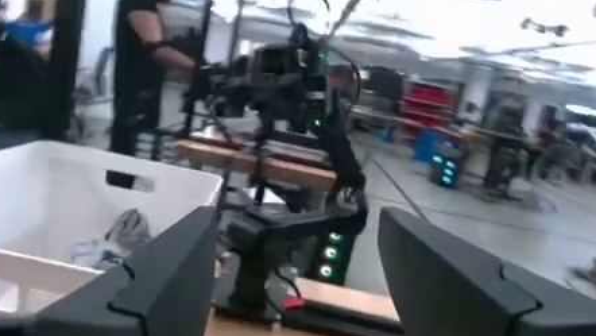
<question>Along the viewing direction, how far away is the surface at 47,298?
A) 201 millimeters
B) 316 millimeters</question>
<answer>B</answer>
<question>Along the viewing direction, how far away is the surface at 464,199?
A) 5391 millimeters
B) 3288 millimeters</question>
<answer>A</answer>
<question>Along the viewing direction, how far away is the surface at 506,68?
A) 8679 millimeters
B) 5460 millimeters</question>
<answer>B</answer>
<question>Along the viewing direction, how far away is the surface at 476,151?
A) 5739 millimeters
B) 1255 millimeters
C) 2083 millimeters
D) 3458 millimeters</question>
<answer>A</answer>
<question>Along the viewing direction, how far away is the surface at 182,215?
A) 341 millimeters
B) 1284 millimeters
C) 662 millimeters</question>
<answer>C</answer>
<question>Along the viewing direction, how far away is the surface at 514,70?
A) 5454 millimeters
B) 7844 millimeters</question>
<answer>A</answer>
